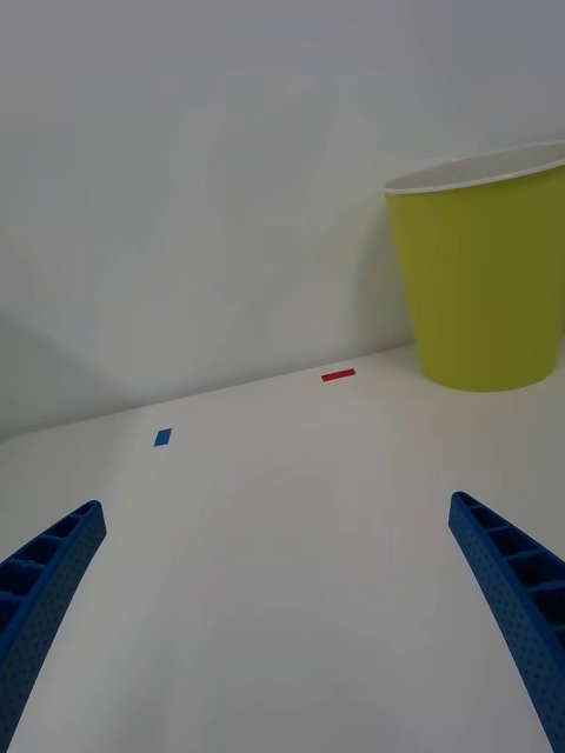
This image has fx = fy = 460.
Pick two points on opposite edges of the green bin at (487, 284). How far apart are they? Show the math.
Real size ≈ 28.4 cm
Edge pixels: (472, 159), (511, 389)
Size in pixels = √((511 - 472)² + (389 - 159)²) = 233 px
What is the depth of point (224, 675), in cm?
30.0
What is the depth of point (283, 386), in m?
0.652
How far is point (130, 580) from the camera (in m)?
0.390
